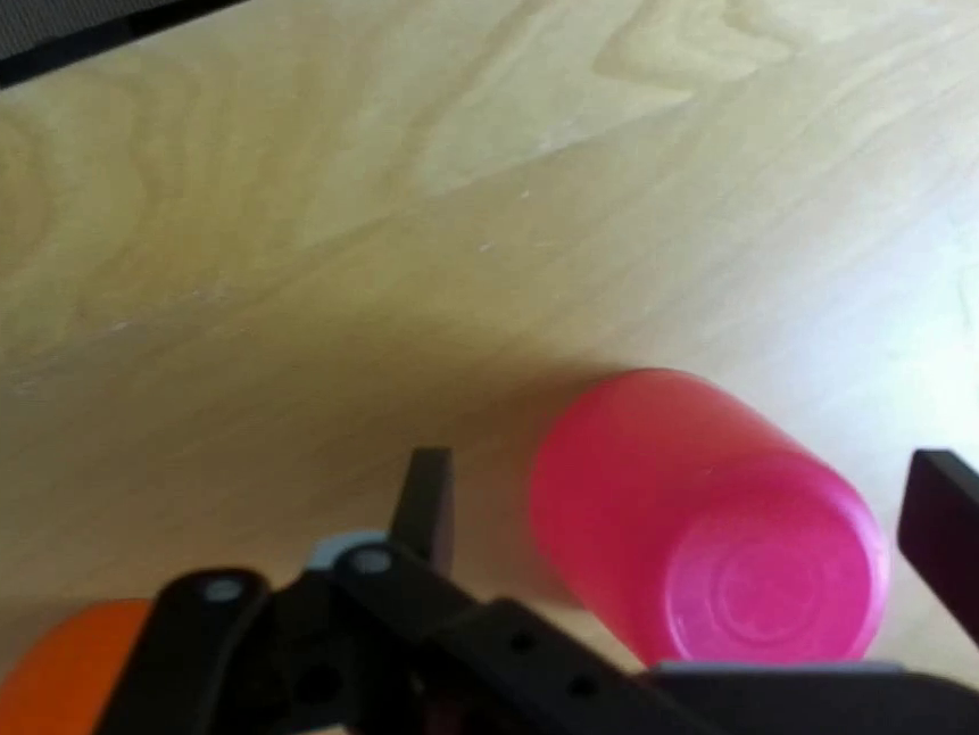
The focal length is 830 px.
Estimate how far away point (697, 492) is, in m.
0.168
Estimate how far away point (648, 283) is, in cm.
24.5
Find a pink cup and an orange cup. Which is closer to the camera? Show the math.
Pink cup: at (693, 514), depth ≈ 16.6 cm
Orange cup: at (44, 708), depth ≈ 19.0 cm
Depths: 16.6 < 19.0
Closer to the camera: pink cup
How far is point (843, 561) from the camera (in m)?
0.170
